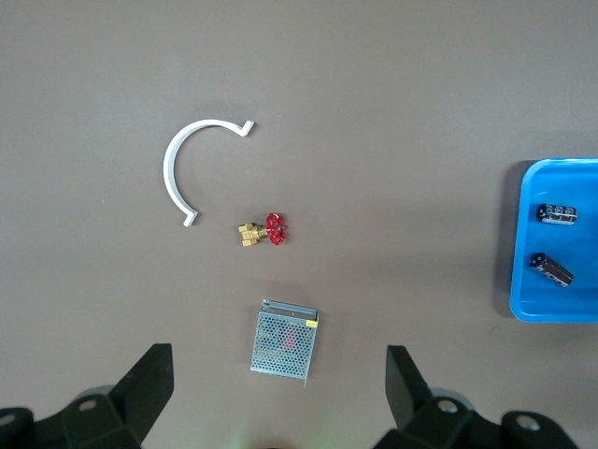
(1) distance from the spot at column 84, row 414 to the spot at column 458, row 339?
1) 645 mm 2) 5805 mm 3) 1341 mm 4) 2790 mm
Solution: 1
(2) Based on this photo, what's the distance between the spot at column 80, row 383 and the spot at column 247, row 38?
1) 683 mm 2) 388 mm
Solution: 1
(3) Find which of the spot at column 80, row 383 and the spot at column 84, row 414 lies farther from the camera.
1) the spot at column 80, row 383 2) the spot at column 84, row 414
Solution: 1
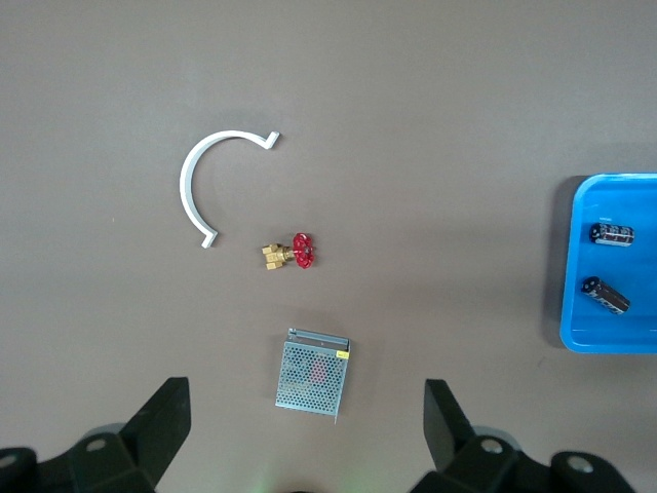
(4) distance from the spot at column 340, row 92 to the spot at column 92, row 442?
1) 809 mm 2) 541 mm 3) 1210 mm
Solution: 2
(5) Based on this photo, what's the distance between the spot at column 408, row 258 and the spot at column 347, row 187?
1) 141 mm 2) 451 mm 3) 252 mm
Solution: 1
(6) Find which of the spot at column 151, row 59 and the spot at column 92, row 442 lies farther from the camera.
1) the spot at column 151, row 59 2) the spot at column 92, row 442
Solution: 1
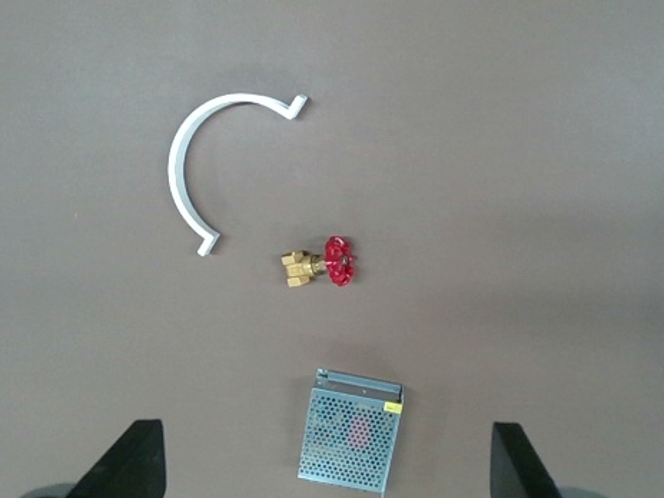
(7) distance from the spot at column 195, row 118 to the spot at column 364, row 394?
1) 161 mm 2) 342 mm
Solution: 2
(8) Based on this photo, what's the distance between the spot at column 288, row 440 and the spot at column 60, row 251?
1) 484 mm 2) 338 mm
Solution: 2
